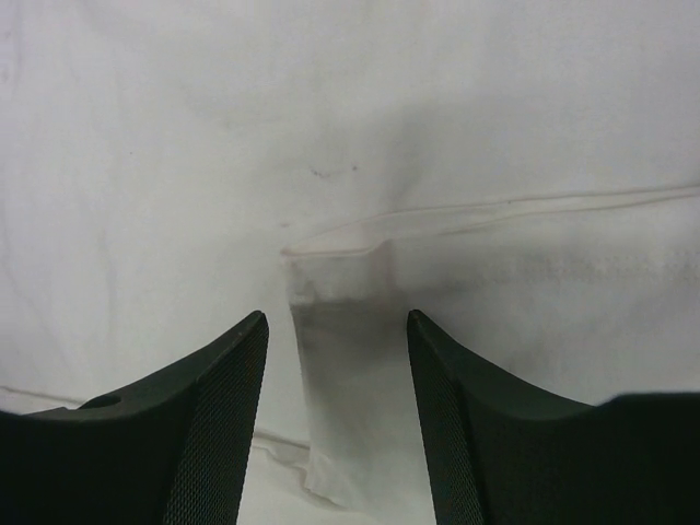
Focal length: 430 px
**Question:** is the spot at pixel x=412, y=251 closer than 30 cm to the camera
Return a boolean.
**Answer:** true

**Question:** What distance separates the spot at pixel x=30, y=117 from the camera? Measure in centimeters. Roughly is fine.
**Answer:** 20 cm

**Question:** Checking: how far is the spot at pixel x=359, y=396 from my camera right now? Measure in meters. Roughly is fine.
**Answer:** 0.17 m

